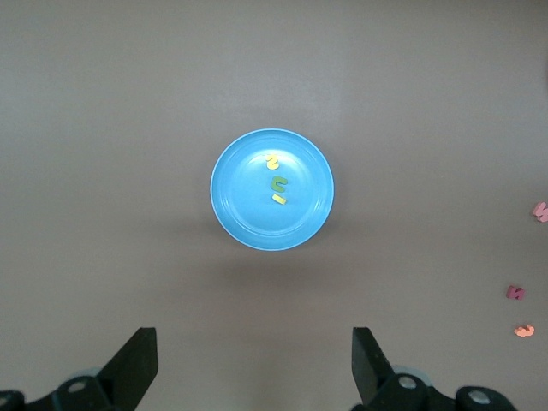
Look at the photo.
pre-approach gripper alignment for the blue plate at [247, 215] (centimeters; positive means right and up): (-4.0, 1.8)
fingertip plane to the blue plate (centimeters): 39.1
